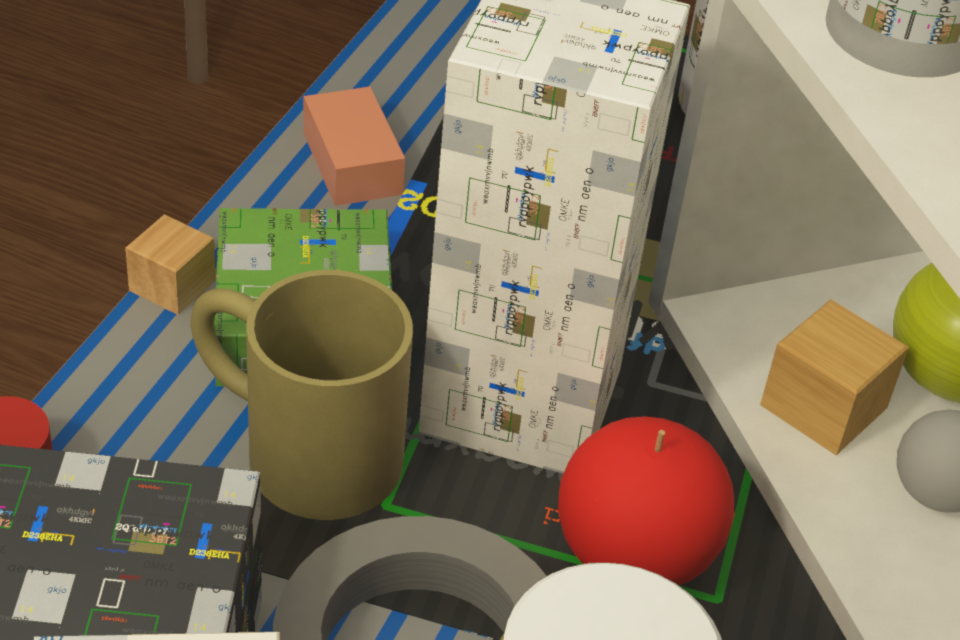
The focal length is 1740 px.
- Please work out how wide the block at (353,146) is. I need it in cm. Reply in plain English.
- Maybe 4 cm.
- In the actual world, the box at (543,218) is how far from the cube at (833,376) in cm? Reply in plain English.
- Somewhere around 16 cm.
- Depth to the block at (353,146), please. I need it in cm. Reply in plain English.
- I'd say 86 cm.
